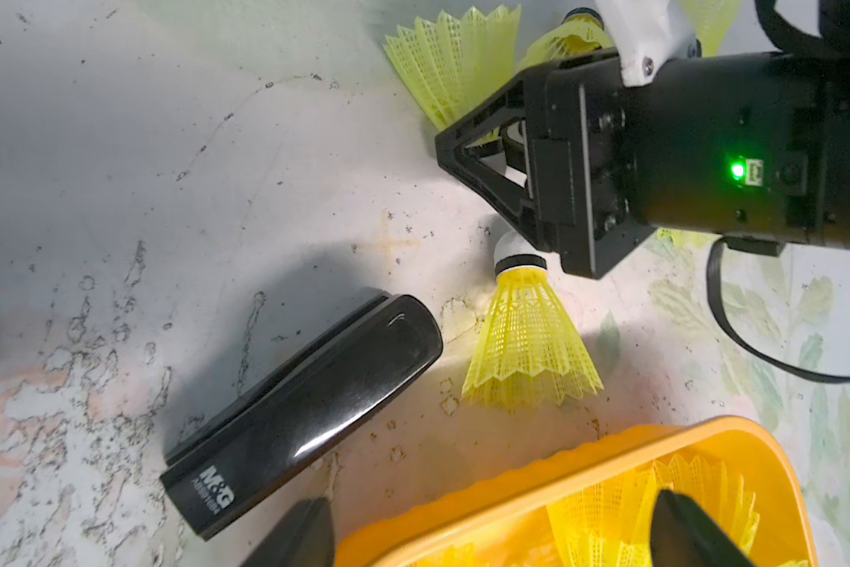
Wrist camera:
1. After a quarter turn counterclockwise, is the black stapler seen at x=303, y=408 above or below the held skirt seen at x=456, y=67?
below
2. For a loop over y counting up from 0 in top-left-origin pixel coordinates, which is reached first, the black stapler seen at x=303, y=408 or the held skirt seen at x=456, y=67?
the held skirt
3. If the black stapler seen at x=303, y=408 and the held skirt seen at x=456, y=67 got mixed up and traded places, where would the held skirt seen at x=456, y=67 sit relative to the black stapler seen at x=303, y=408 afterward, left or right?
left
